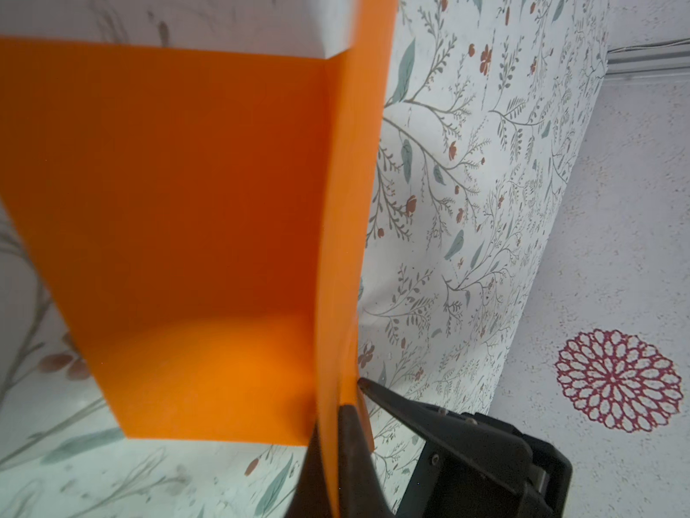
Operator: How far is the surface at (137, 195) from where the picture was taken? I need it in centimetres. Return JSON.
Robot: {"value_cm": 7.5}
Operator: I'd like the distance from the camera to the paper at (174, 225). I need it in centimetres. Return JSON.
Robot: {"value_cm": 8.2}
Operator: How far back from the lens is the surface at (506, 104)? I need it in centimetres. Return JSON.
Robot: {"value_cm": 24.5}
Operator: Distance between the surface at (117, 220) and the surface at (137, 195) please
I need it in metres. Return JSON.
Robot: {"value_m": 0.008}
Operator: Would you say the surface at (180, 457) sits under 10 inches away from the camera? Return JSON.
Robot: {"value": true}
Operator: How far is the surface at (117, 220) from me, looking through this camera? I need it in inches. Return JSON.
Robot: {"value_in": 2.9}
